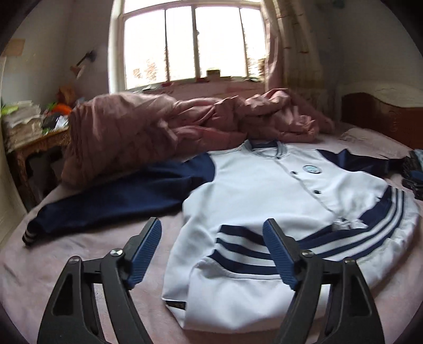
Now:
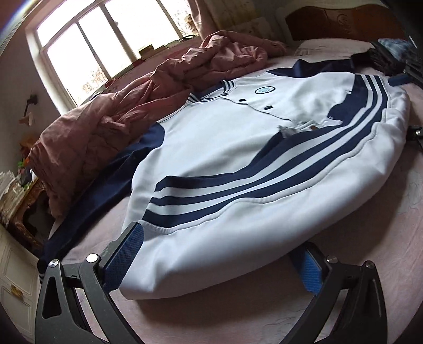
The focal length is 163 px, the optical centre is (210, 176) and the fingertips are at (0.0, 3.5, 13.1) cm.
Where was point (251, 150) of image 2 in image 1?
[303, 228]
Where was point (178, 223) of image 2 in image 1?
[245, 272]
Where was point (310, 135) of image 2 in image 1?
[346, 234]
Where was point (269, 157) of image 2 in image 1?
[317, 241]
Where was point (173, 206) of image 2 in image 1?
[242, 255]
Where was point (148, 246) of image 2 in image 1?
[216, 284]
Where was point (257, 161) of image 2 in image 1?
[308, 240]
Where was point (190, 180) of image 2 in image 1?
[259, 236]
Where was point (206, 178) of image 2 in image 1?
[272, 240]
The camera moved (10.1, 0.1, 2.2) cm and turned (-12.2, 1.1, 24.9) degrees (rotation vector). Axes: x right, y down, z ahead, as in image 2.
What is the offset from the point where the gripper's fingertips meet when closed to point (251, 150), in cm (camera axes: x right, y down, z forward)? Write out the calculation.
Match in image 1: (303, 228)
Lens distortion: too large to triangulate
Depth by eye ≈ 20.0 cm
Right of the camera ≈ 5.2 cm
Down from the camera ≈ -3.3 cm
Offset = (right, down, depth) − fingertips = (5.2, -3.3, 20.0) − (0.0, 3.5, 13.1) = (5.2, -6.8, 6.9) cm
Between the fingers? no
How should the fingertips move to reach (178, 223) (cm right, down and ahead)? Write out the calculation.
Match in image 1: (245, 272)
Lens distortion: too large to triangulate
Depth by eye ≈ 14.2 cm
Right of the camera ≈ -2.9 cm
Down from the camera ≈ 4.3 cm
Offset = (right, down, depth) − fingertips = (-2.9, 4.3, 14.2) − (0.0, 3.5, 13.1) = (-2.9, 0.8, 1.1) cm
Between the fingers? maybe
